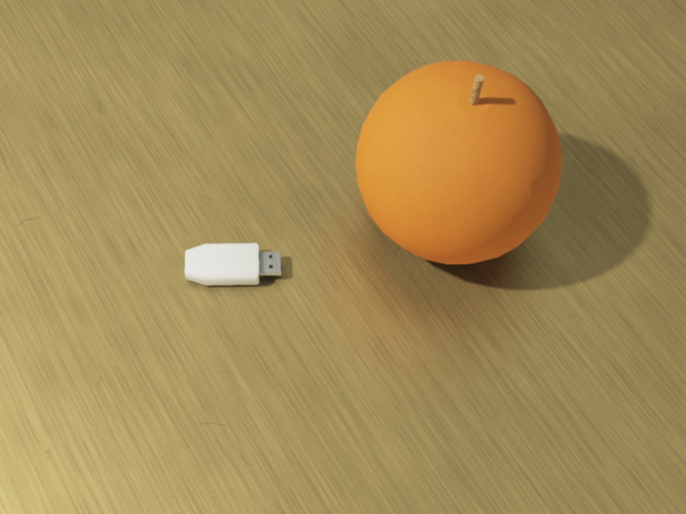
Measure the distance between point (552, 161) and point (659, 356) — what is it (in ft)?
0.235

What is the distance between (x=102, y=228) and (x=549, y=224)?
145 millimetres

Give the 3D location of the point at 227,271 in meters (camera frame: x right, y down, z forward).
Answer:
(-0.035, 0.004, 0.320)

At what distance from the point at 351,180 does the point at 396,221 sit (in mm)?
49

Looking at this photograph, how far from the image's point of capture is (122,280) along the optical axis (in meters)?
0.324

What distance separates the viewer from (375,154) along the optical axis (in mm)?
303

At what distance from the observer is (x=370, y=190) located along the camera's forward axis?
307 millimetres

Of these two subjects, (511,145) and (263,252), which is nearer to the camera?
(511,145)

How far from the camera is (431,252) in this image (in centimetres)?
30.8

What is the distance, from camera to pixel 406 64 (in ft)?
1.239

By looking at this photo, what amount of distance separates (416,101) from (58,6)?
0.158 meters

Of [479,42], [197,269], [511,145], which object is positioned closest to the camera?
[511,145]

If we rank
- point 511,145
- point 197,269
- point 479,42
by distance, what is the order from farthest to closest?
point 479,42 → point 197,269 → point 511,145

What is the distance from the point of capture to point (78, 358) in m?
0.309

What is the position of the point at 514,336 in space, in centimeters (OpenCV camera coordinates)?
(5.3, 2.5, 32.2)

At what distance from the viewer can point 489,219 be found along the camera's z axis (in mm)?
295

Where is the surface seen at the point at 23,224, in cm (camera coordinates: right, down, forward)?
(-10.2, -1.0, 33.3)

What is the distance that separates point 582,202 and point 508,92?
66 millimetres

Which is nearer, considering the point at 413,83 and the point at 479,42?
the point at 413,83

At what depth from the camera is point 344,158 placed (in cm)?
35.4

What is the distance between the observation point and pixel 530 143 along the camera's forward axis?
29.5 centimetres

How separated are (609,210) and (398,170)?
9.1 cm
